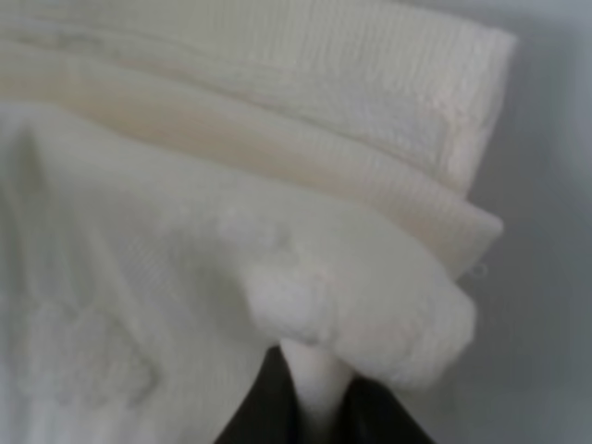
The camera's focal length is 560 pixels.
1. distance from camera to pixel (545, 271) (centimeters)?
13.3
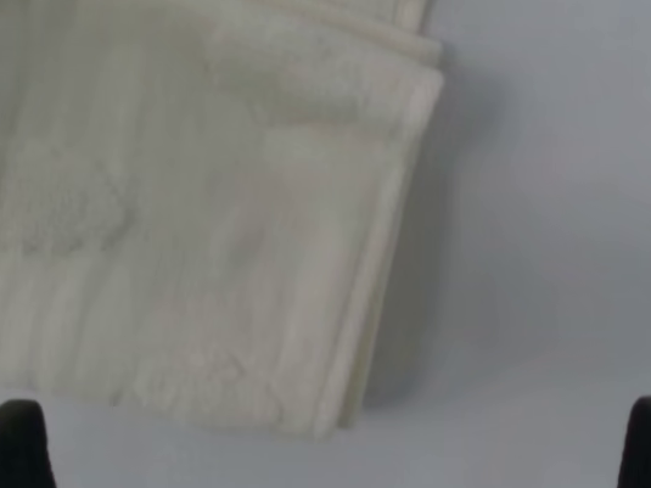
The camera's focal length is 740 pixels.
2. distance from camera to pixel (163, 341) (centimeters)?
20.6
